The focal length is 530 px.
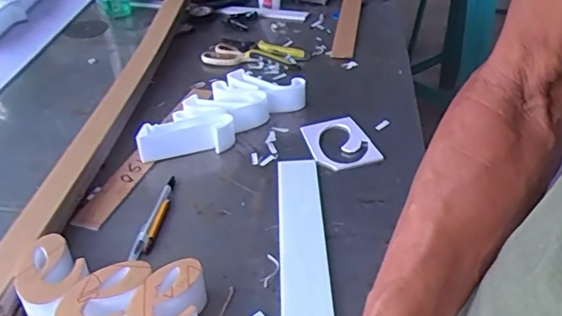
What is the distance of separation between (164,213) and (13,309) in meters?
0.191

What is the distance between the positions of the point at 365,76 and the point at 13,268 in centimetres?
61.9

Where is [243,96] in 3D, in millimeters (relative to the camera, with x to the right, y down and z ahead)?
(-55, -90, 781)

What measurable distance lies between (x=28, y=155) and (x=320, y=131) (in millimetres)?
409

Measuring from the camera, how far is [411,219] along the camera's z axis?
33.6 cm

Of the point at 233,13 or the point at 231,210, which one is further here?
the point at 233,13

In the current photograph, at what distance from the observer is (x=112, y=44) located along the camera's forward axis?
1.029 m

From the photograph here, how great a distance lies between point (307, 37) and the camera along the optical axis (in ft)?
3.441

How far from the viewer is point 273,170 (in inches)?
27.83

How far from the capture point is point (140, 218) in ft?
2.132

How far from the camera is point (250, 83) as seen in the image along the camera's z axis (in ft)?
2.673

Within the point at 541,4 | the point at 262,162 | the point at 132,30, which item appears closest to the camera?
the point at 541,4

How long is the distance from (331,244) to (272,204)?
3.96 inches

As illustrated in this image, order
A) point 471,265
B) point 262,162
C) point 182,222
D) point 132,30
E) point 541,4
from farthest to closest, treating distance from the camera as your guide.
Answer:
point 132,30 → point 262,162 → point 182,222 → point 471,265 → point 541,4

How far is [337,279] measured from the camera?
54.6cm

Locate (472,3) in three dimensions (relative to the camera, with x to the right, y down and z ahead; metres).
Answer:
(0.646, -0.521, 1.805)

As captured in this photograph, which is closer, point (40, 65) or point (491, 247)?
point (491, 247)

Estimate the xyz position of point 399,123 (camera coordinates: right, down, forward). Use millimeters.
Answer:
(173, -50, 781)

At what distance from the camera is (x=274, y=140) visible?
2.470 feet

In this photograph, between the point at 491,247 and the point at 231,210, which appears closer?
the point at 491,247

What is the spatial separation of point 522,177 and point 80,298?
38.9 centimetres

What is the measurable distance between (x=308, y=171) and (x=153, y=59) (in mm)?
382

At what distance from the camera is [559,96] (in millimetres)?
341
